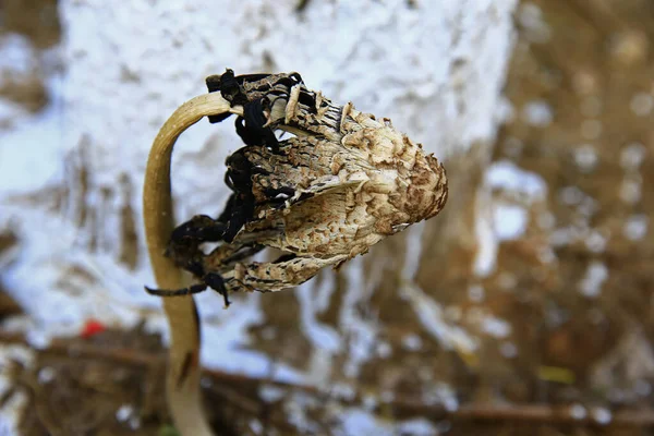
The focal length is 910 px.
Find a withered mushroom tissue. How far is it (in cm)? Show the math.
Position in the image: (303, 188)
Endpoints: (148, 290), (408, 137)
Size in the image = sqrt((408 - 148)^2 + (290 - 137)^2) = 302 px
Physical size ≈ 7.5 cm
Depth = focal length * physical size / size in the image = 910 * 7.5 / 302 = 22.6 cm
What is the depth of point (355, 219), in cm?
22.5
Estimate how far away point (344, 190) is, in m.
0.225
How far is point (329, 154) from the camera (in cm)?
22.3
